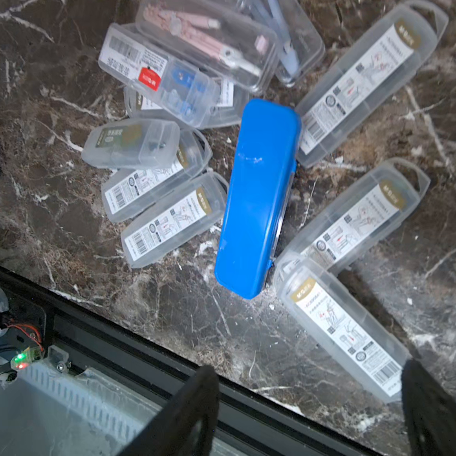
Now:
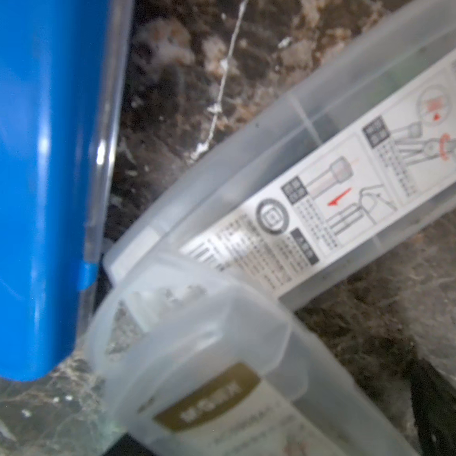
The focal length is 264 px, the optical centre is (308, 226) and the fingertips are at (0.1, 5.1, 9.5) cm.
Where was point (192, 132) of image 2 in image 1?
[299, 220]
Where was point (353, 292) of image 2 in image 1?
[356, 277]
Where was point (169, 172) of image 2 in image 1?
[291, 233]
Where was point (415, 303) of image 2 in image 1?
[382, 282]
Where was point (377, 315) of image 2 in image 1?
[366, 287]
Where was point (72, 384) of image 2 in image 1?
[253, 312]
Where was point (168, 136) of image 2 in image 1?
[292, 221]
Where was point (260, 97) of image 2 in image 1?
[320, 208]
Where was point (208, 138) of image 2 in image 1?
[304, 221]
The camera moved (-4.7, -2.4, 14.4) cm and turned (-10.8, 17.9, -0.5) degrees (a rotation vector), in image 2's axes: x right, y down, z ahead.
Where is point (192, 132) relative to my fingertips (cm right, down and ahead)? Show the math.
Match in image 1: (299, 220)
Lens distortion: small, but non-square pixels can throw off triangulation
Depth by eye ≈ 7.7 cm
Right of the camera = (x - centre x) × depth / focal length = (192 - 308) × 7.7 / 264 = -3.4 cm
Down from the camera = (y - centre y) × depth / focal length = (132 - 226) × 7.7 / 264 = -2.7 cm
Offset = (right, down, depth) - fingertips = (-3.4, -2.7, 7.7) - (0.1, 5.1, 9.5) = (-3.5, -7.8, -1.8) cm
Between the fingers? no
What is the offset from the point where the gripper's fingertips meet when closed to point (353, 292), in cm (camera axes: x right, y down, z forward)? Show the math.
Match in image 1: (356, 277)
Lens distortion: small
With the camera's turn undone = (356, 277) rotated by (10.8, -17.9, 0.5) degrees = (272, 226)
Shift in x = 272 - 353 = -81 px
Pixels from centre = 272 - 308 = -36 px
Depth = (focal length × move right - pixels from centre × move ahead) / shift = (264 × (-4.7) - (-36) × 14.4) / (-81) = (-1240.8 - (-518.4)) / (-81) = -722.4 / (-81) = 8.9 cm
Right of the camera = (x - centre x) × depth / focal length = (353 - 308) × 8.9 / 264 = 1.5 cm
Down from the camera = (y - centre y) × depth / focal length = (292 - 226) × 8.9 / 264 = 2.2 cm
Offset = (right, down, depth) - fingertips = (1.5, 2.2, 8.9) - (0.1, 5.1, 9.5) = (1.4, -2.9, -0.6) cm
Between the fingers? no
